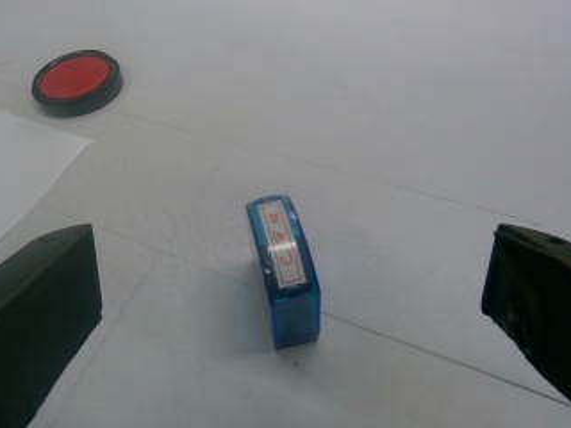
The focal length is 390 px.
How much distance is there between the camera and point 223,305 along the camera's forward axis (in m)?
0.194

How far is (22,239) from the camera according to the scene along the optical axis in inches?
8.56

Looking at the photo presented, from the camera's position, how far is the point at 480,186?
0.239 m

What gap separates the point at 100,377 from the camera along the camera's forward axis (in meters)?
0.174

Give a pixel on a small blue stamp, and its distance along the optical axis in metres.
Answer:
(284, 271), 0.142 metres

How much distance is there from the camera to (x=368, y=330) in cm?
18.8

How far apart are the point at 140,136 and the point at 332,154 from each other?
13.5cm

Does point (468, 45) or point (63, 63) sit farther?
point (468, 45)

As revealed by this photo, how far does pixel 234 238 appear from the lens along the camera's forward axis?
0.218 m

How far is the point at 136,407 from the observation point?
166mm

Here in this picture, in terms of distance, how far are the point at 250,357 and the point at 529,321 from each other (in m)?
0.126

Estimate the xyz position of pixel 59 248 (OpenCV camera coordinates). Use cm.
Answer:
(-4.5, 0.7, 7.3)

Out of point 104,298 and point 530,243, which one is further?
point 104,298

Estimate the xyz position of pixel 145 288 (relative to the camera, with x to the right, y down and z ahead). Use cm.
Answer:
(-7.4, 3.9, 20.0)

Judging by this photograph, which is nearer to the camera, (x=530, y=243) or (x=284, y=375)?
(x=530, y=243)

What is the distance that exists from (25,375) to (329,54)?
1.029ft

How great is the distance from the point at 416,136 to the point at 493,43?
133 millimetres

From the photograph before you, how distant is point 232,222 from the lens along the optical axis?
0.224 m
